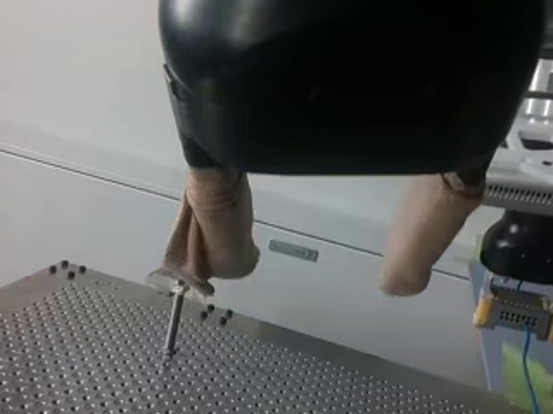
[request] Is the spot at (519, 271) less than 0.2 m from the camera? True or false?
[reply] false
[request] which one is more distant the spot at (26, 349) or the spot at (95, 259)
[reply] The spot at (95, 259), by depth.
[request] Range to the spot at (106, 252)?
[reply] I'd estimate 1.33 m.
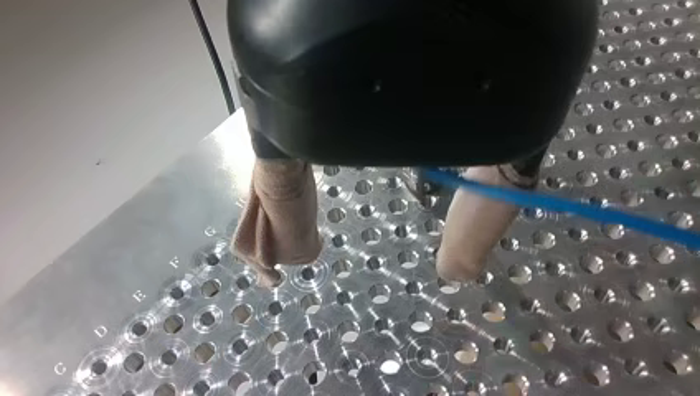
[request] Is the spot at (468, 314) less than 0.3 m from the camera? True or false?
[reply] true
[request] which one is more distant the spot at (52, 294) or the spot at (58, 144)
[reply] The spot at (58, 144), by depth.
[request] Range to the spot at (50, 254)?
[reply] I'd estimate 1.09 m.
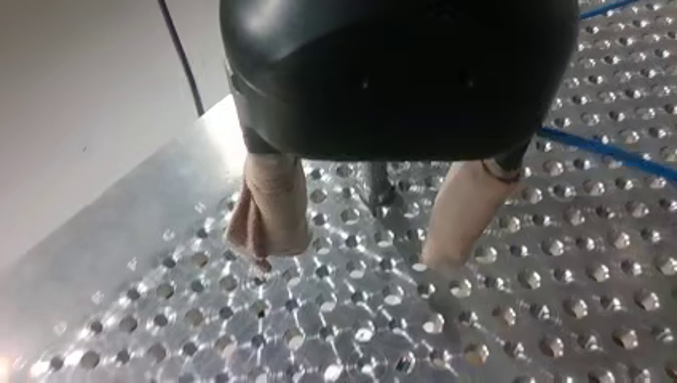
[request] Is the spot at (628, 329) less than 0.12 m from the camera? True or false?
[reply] false
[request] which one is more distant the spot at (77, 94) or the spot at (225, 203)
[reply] The spot at (77, 94), by depth.
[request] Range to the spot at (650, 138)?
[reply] I'd estimate 0.24 m.
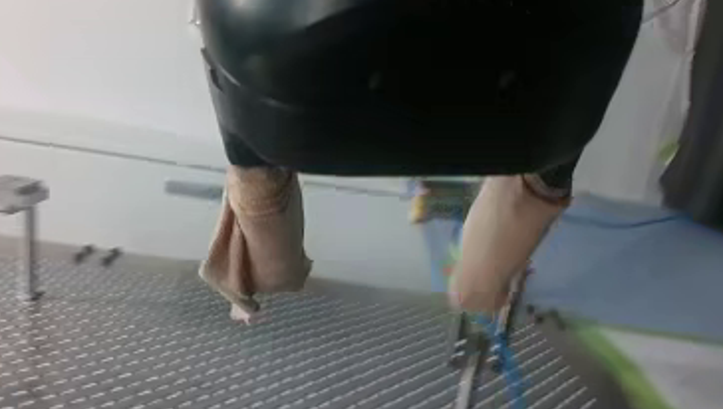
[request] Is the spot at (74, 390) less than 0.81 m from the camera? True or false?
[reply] true
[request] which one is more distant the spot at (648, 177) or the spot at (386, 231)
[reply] The spot at (648, 177), by depth.
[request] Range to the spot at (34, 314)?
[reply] I'd estimate 0.52 m.
